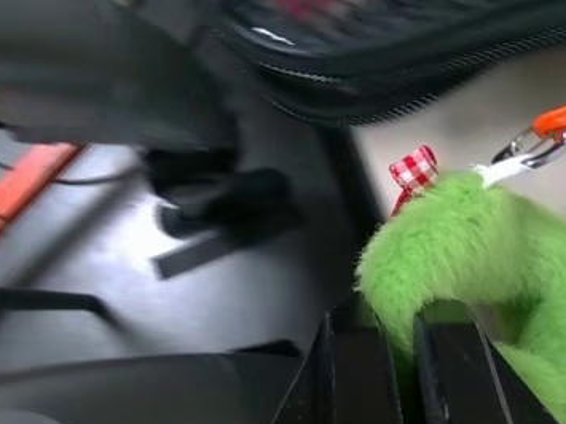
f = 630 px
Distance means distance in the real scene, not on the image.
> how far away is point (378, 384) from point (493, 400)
1.3 centimeters.
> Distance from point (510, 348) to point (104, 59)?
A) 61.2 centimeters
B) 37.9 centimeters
B)
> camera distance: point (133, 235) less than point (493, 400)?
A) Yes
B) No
B)
